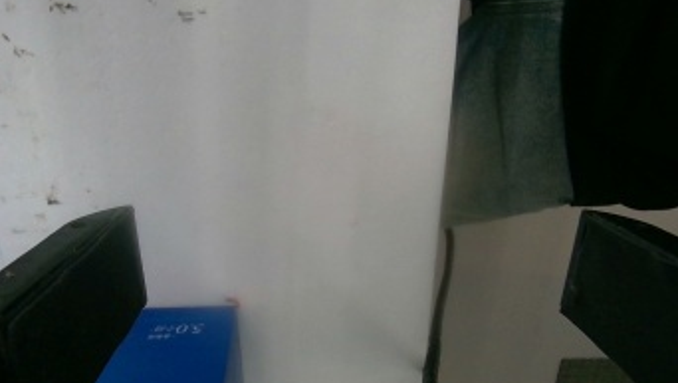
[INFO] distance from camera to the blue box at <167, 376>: 23.0 cm
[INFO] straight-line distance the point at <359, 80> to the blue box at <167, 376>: 20.7 cm
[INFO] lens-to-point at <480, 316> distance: 108.0 cm
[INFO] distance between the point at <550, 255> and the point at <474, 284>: 19.5 cm
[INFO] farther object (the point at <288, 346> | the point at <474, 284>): The point at <474, 284>
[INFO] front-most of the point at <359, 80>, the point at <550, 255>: The point at <359, 80>
